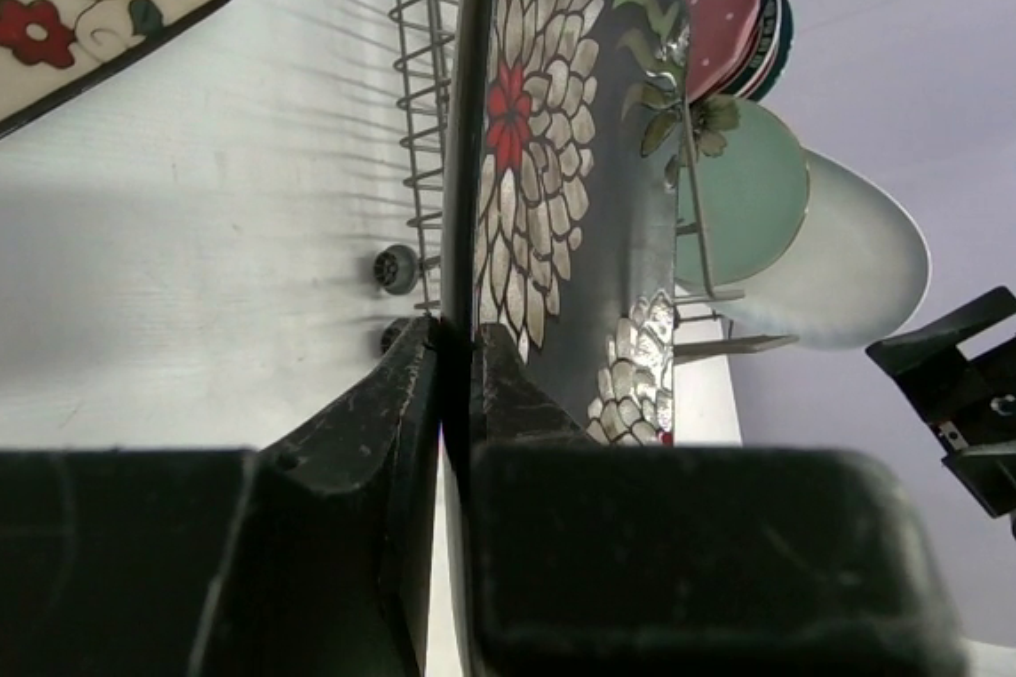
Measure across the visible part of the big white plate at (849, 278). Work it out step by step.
Actual span ~ 16.9 cm
Edge pixels: (799, 337), (885, 192)
Span in the image = sqrt((885 - 799)**2 + (337 - 192)**2) = 169 px
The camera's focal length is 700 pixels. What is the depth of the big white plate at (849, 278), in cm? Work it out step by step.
Distance = focal length * actual span / span in the image = 700 * 16.9 / 169 = 70.0 cm
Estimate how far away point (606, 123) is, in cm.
22.1
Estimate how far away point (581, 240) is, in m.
0.210
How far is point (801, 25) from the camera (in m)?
1.046
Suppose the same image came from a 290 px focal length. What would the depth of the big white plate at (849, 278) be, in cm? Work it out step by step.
Distance = focal length * actual span / span in the image = 290 * 16.9 / 169 = 29.0 cm
